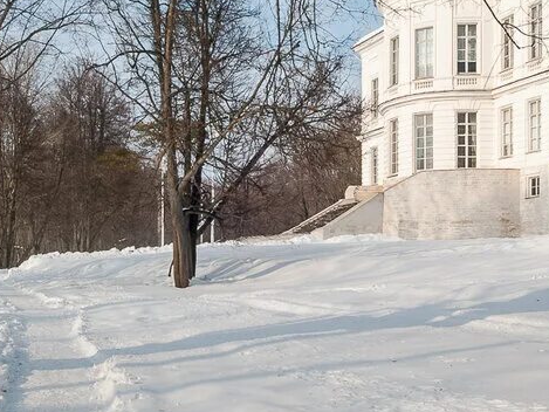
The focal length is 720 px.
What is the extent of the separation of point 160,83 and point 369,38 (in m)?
24.8

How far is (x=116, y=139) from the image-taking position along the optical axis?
3988cm

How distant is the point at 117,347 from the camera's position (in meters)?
7.89

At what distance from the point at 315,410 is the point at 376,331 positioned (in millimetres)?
3510

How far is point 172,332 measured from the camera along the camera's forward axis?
8812mm

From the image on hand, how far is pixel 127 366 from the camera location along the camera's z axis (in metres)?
6.80

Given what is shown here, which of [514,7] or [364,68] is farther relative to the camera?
[364,68]

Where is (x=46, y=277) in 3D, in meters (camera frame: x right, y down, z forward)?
(-7.00, 2.15, 22.40)

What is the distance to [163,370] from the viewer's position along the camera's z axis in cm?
662

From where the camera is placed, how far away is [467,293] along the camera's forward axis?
11264 millimetres

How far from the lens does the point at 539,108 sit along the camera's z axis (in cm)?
3008

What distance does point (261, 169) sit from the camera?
1884 cm

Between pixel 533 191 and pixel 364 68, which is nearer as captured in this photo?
pixel 533 191

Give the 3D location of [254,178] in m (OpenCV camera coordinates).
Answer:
(-0.54, -0.77, 19.20)

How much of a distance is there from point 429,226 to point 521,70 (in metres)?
7.72

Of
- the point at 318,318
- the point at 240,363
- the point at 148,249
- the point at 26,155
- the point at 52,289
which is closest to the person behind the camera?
the point at 240,363

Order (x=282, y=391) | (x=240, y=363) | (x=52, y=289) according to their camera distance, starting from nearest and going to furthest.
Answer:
(x=282, y=391), (x=240, y=363), (x=52, y=289)

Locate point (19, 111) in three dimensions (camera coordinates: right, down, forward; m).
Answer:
(-13.26, -4.92, 36.88)

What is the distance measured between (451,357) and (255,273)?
476 inches

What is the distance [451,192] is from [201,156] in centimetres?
1830

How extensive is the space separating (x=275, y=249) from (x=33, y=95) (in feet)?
73.8

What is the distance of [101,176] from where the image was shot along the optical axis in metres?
40.9

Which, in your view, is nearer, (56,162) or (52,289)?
(52,289)
